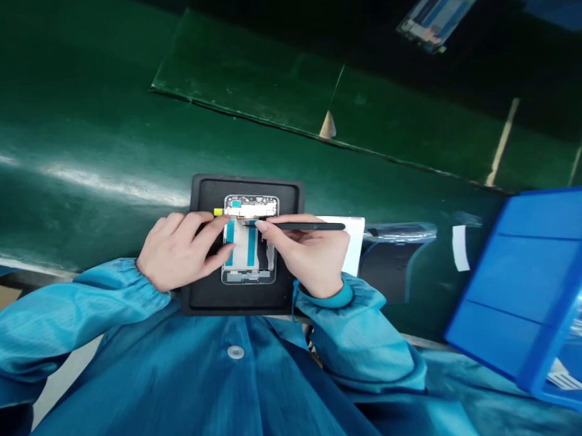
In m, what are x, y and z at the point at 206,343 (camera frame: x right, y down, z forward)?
(-0.106, 0.218, 0.242)

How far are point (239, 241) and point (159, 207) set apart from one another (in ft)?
0.42

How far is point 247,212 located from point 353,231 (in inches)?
6.46

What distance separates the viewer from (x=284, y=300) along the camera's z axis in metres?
0.30

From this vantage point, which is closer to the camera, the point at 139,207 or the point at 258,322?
the point at 139,207

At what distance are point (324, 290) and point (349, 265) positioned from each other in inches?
4.72

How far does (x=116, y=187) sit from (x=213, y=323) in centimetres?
29.7

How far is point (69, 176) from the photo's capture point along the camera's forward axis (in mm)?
177

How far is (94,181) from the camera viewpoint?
0.19 metres

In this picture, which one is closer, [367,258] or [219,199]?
[219,199]

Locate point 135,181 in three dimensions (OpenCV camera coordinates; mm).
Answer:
(-201, -65, 215)

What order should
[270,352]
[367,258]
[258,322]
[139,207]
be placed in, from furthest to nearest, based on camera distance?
[367,258]
[258,322]
[270,352]
[139,207]

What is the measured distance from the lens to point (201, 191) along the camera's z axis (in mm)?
243

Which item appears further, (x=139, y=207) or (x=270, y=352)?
(x=270, y=352)

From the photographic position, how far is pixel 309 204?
33.4 cm

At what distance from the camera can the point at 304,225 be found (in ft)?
0.79

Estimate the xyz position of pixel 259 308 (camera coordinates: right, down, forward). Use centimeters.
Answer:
(-4.2, 16.3, 27.8)

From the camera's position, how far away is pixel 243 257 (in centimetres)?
27.2

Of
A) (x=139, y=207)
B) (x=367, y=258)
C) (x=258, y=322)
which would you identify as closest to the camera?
(x=139, y=207)

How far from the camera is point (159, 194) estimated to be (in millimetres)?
230

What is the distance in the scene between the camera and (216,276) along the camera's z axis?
0.851ft

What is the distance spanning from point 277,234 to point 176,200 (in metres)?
0.15

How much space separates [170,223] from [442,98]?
484mm
